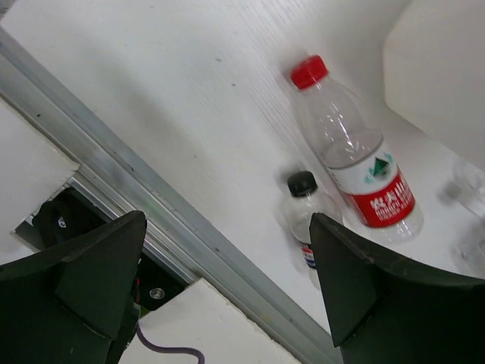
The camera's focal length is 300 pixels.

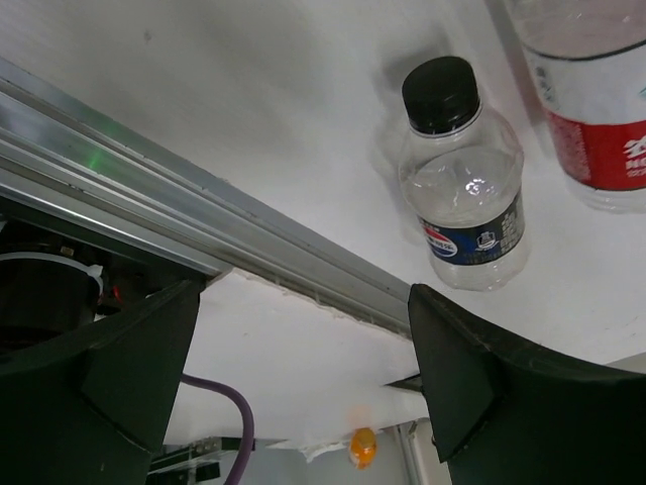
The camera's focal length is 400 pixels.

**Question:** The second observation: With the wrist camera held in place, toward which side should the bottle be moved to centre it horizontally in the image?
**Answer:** left

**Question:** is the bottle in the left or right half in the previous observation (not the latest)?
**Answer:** right

